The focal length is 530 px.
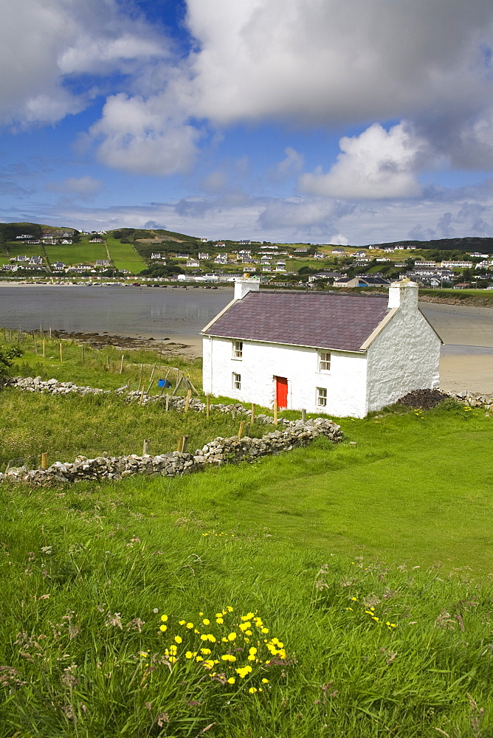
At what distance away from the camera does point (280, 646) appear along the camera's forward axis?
4926 millimetres

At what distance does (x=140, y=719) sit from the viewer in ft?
12.9

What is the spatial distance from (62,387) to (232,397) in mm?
9273

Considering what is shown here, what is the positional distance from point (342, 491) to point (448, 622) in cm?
938

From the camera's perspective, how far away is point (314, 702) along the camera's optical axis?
4.30 meters

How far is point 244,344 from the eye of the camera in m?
28.8

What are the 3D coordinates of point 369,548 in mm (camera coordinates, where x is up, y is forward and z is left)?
(-3766, 11039, -2575)

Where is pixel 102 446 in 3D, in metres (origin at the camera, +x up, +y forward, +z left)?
(-2.73, 18.44, 5.02)

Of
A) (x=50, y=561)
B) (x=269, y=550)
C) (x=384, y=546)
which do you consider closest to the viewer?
(x=50, y=561)

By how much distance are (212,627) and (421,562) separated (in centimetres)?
642

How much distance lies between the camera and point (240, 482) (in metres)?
15.4

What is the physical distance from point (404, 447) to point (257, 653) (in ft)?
55.0

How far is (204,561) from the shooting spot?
285 inches

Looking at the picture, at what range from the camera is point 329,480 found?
1655 cm

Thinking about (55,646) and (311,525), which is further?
(311,525)

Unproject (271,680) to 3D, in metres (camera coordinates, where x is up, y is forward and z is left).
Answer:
(-2.76, 4.68, -0.23)

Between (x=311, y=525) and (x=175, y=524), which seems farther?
(x=311, y=525)

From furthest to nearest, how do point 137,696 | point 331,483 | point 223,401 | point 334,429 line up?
point 223,401 > point 334,429 > point 331,483 > point 137,696

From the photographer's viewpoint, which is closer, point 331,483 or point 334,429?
point 331,483

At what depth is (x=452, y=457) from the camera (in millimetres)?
18984

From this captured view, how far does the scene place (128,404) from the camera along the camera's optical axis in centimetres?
2588

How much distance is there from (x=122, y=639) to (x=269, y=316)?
83.5ft

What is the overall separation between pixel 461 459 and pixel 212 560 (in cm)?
1384
